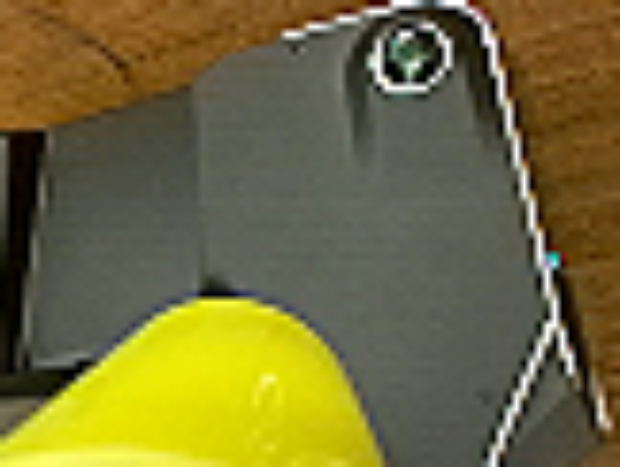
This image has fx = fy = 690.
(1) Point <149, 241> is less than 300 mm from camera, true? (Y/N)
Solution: N.
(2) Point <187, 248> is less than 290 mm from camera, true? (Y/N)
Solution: N.
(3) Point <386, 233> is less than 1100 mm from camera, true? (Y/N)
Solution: Y.
